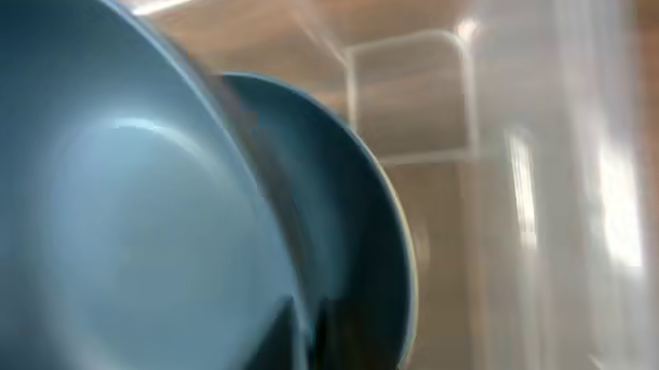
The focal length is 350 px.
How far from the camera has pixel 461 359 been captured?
19.9 centimetres

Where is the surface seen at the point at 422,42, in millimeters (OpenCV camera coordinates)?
(58, -89, 219)

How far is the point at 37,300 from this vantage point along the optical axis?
0.176m

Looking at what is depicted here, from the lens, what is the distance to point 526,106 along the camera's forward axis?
19.9 centimetres

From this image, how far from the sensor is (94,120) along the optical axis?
6.01 inches

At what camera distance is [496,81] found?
0.206m

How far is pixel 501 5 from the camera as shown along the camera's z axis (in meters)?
0.208

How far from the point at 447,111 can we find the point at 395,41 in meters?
0.057

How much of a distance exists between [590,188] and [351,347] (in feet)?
0.600

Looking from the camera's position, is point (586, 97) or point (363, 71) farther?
point (363, 71)

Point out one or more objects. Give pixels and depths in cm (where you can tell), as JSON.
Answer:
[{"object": "container floor", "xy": [414, 98], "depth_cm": 21.9}, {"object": "held bowl", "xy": [109, 206]}]

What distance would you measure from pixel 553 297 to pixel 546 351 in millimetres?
29

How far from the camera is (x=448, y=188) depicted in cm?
20.9

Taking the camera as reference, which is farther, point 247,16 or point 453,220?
point 247,16

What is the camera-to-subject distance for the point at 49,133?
0.519 feet

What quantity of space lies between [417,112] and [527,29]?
0.252 feet

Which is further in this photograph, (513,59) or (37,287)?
(513,59)

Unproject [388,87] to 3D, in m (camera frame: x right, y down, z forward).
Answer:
(0.038, -0.062, 0.224)
